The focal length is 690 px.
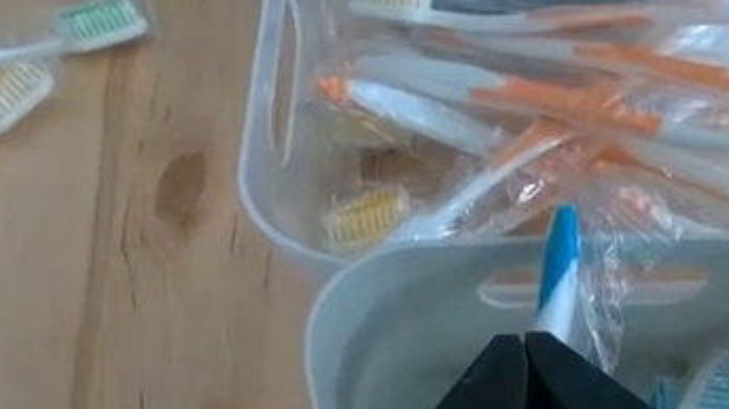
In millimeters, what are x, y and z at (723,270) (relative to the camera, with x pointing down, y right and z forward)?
(15, 85, 150)

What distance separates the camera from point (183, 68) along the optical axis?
288 millimetres

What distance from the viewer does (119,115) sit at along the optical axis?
278 millimetres

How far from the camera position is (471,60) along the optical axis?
0.739ft

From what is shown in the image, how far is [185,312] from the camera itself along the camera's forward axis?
0.234 metres

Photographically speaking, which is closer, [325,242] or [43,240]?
[325,242]

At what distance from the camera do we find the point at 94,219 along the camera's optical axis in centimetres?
25.5

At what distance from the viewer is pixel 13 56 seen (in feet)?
0.962

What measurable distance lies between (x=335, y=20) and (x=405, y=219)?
3.17 inches

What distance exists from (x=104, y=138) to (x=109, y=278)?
5.9 cm

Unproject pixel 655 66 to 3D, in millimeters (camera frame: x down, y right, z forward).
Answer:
(-42, 88, 198)

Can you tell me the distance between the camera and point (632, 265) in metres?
0.147

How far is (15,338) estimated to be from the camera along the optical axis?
234 millimetres

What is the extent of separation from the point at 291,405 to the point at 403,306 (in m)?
0.074

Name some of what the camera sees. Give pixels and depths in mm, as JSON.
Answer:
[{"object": "blue toothbrush", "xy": [560, 272], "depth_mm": 138}]

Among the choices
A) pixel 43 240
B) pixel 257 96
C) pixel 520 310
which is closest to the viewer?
pixel 520 310

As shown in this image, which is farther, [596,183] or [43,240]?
[43,240]

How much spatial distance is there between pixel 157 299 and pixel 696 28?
0.192m
